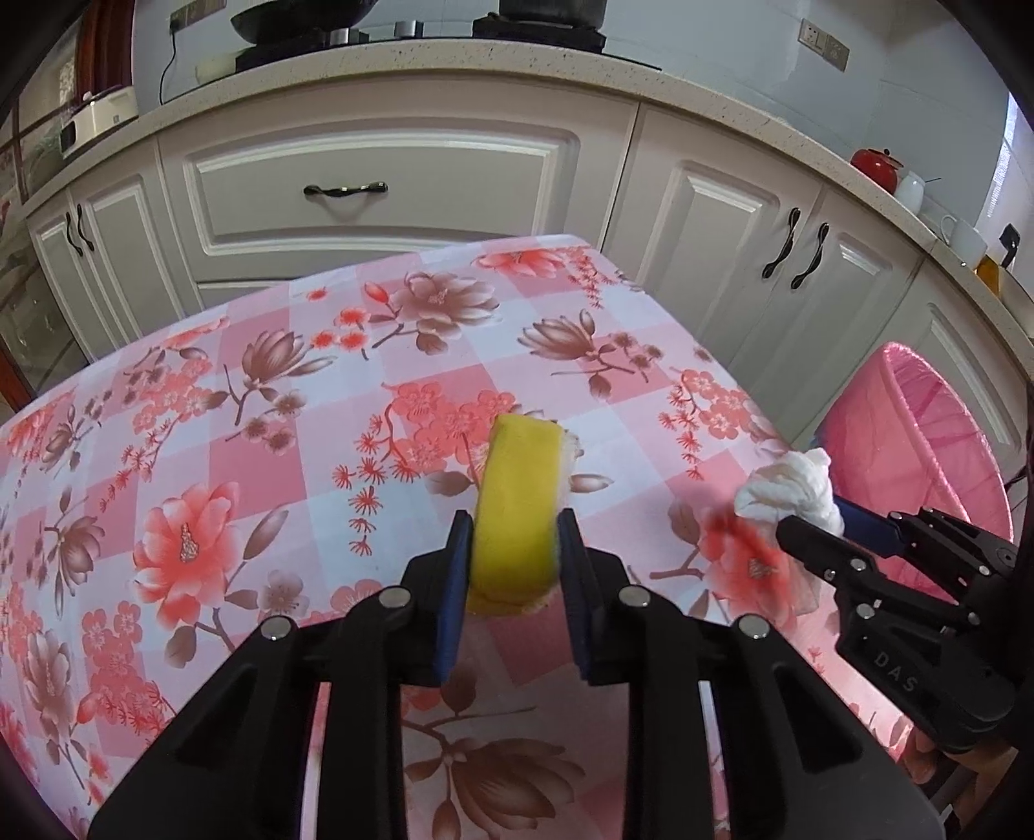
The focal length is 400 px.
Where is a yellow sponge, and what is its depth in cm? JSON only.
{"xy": [515, 570], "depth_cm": 10.7}
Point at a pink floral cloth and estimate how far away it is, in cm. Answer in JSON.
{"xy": [267, 456], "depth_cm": 18.0}
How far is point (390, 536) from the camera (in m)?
0.166
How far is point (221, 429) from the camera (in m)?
0.185
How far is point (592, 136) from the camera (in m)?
0.384
